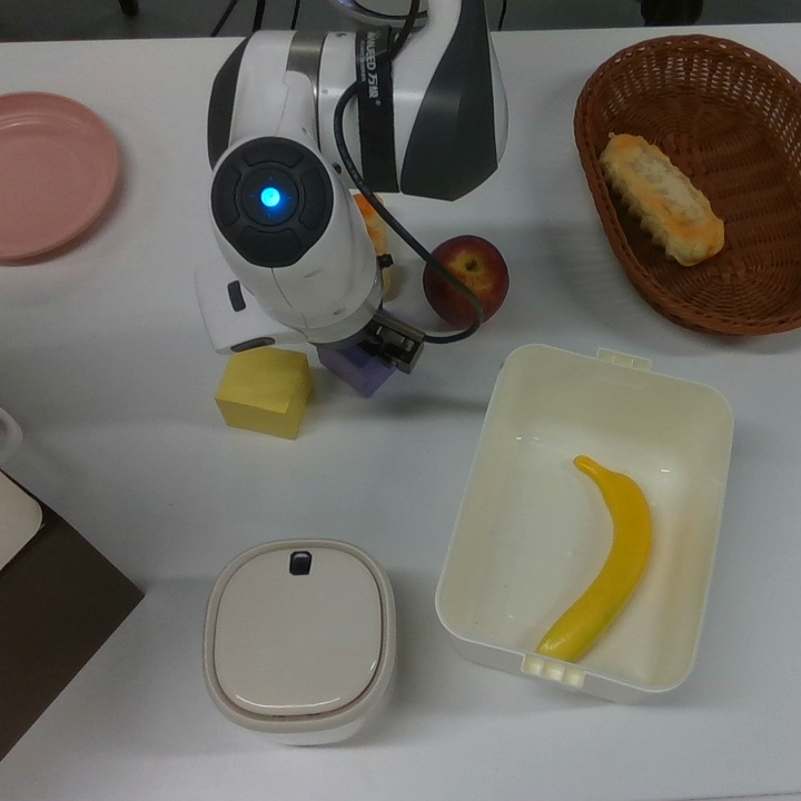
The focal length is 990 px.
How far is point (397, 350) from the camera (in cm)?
79.3
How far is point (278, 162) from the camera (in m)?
0.548
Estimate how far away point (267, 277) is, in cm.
56.6
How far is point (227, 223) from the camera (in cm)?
55.1
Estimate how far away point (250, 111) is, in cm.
57.7
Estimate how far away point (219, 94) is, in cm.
61.1
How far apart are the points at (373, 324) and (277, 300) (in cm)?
16.2
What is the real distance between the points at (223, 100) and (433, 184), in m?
0.137
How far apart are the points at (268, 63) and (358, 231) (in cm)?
11.4
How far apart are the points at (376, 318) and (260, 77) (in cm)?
21.9
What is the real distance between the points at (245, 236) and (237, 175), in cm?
3.4
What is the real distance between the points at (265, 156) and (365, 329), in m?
0.220
